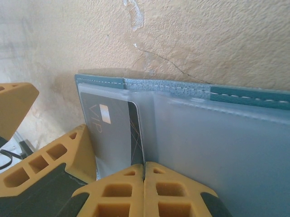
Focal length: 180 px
line length the open card holder at (217, 149) to the dark VIP credit card at (113, 131) (cm): 6.0
the dark VIP credit card at (113, 131) depth from viewpoint (cm): 10.6
depth of the open card holder at (217, 149) (cm): 6.6
the point at (14, 105) camera range (cm): 17.7
closer: the point at (281, 18) or the point at (134, 28): point at (281, 18)
point-to-point distance the point at (203, 149)–the point at (272, 31) (cm): 4.5
range the point at (281, 18) to the point at (125, 157) (cm): 9.4
the point at (125, 157) camera depth (cm): 10.7
